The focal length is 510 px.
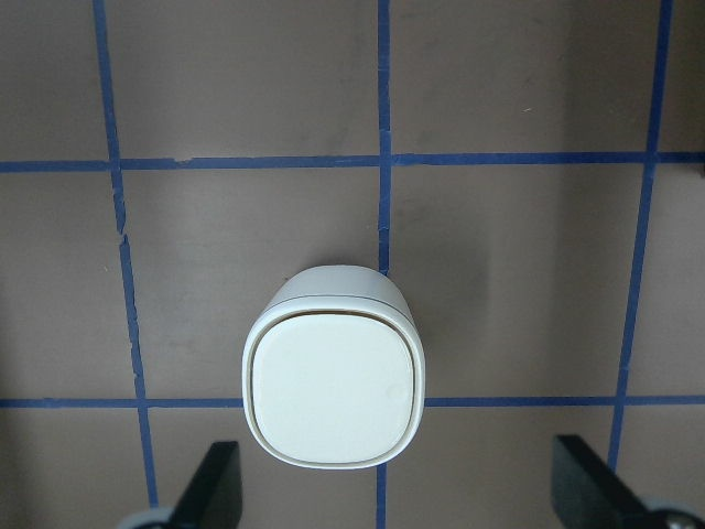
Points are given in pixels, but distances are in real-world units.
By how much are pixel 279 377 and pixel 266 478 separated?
0.234 metres

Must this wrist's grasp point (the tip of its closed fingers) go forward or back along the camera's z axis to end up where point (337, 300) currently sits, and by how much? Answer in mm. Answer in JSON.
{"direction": "forward", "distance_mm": 189}

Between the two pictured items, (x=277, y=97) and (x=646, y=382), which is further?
(x=646, y=382)

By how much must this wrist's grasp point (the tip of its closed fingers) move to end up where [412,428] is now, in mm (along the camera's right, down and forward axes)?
(28, 61, 208)

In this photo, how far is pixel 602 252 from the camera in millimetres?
473

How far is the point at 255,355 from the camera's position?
35.7cm

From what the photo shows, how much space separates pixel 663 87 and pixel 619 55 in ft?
0.159

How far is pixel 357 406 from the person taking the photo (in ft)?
1.190

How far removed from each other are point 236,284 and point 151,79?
0.641 feet

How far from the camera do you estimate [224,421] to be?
520 millimetres

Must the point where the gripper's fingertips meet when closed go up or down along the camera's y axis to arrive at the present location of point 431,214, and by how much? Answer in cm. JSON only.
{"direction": "up", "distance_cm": 10.3}

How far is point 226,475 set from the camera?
0.129m

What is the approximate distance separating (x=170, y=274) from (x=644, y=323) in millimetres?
457

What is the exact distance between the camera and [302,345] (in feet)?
1.154

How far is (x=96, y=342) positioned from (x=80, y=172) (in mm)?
166

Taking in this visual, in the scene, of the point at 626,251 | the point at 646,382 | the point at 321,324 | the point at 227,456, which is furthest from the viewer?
the point at 646,382

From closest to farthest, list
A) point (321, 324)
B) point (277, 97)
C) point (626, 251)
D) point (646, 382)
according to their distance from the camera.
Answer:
point (321, 324)
point (277, 97)
point (626, 251)
point (646, 382)

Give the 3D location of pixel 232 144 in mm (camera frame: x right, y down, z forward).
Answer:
(-112, -104, 454)

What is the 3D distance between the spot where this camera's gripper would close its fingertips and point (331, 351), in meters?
0.195

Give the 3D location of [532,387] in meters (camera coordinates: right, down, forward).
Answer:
(0.173, 0.126, 0.506)

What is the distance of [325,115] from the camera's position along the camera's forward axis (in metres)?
0.446

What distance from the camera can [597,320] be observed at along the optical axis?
488 mm

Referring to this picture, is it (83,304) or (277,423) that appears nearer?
(277,423)

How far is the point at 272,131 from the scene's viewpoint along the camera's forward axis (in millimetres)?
450

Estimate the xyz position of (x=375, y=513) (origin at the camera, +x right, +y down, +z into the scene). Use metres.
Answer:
(0.017, 0.269, 0.543)

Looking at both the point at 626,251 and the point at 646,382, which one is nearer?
the point at 626,251

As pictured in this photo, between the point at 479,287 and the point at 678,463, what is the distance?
28.8 centimetres
